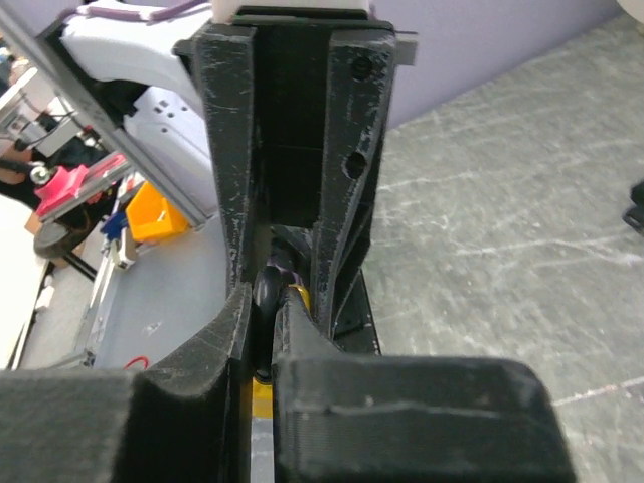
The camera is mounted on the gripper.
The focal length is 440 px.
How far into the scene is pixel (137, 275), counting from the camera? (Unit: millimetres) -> Somewhere near 855 millimetres.
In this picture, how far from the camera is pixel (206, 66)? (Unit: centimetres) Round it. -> Somewhere near 15 centimetres.
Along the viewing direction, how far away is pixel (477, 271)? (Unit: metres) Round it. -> Roughly 0.51 metres from the viewpoint.
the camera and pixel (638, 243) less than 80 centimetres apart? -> Yes.
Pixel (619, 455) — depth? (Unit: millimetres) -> Maybe 353 millimetres.
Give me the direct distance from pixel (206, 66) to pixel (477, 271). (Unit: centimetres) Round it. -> Approximately 43 centimetres.
